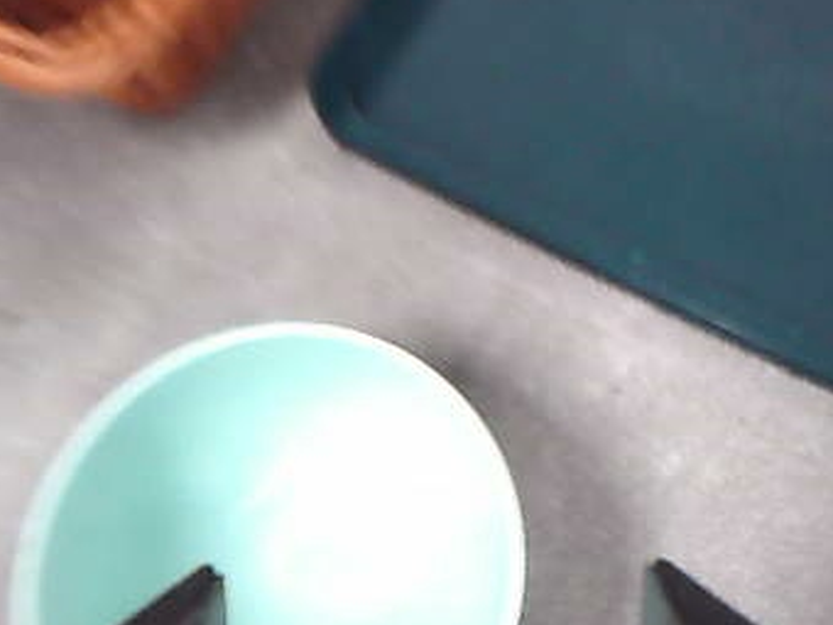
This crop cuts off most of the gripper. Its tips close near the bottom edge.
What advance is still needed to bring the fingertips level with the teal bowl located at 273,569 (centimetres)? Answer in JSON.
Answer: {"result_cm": 16.0}
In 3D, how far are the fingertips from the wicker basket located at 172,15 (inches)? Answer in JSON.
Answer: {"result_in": 9.6}
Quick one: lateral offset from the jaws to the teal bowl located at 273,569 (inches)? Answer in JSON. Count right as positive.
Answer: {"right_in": -1.8}
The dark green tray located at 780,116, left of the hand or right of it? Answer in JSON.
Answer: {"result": "right"}
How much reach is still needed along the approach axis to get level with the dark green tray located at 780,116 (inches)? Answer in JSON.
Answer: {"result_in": 9.0}
